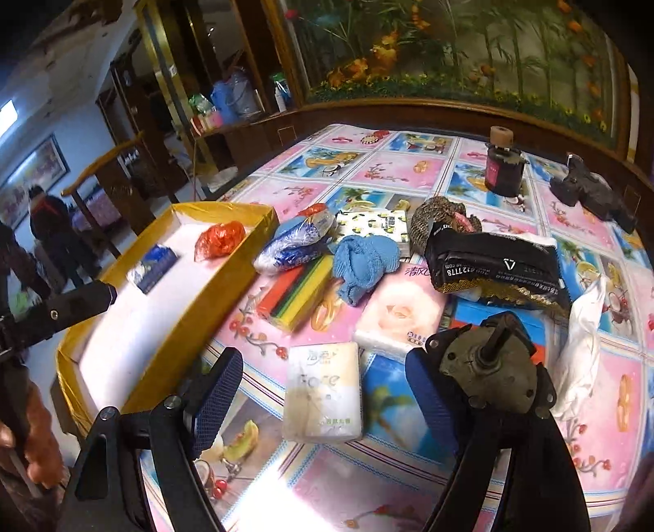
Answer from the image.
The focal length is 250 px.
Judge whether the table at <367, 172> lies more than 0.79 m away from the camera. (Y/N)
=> N
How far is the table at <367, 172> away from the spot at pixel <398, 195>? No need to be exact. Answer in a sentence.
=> That's roughly 0.10 m.
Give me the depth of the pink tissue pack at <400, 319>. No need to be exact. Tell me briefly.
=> Somewhere near 0.16 m.
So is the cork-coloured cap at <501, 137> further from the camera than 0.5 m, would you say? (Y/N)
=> N
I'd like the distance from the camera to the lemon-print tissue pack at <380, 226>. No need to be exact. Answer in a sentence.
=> It's roughly 0.23 m from the lens.
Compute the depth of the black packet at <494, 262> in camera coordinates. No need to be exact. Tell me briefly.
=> Approximately 0.14 m.
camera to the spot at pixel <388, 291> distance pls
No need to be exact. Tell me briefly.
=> Around 0.18 m.
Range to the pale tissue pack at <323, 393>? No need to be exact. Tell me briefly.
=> 0.15 m from the camera.
